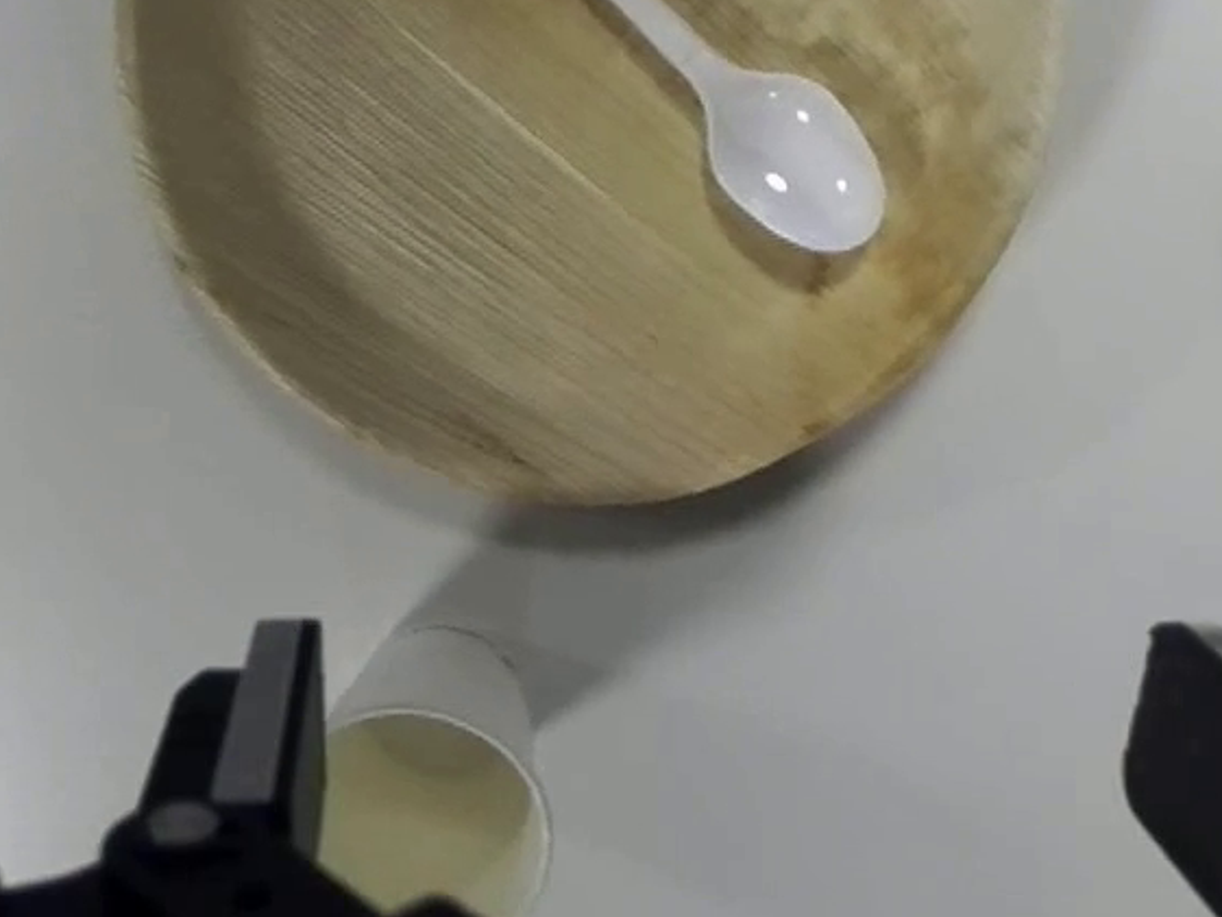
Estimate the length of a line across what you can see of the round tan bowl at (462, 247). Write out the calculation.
Physical size: about 24.2 cm
Edges: (131, 107), (1048, 107)
Size in the image = 1048 - 131 = 917 px
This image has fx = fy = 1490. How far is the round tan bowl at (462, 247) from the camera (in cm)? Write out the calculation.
Depth = focal length * physical size / size in the image = 1490 * 24.2 / 917 = 39.3 cm
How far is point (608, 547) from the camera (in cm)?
46.0
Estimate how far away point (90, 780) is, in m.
0.506
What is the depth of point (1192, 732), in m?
0.149
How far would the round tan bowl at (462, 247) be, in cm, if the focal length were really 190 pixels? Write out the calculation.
Depth = focal length * physical size / size in the image = 190 * 24.2 / 917 = 5.0 cm
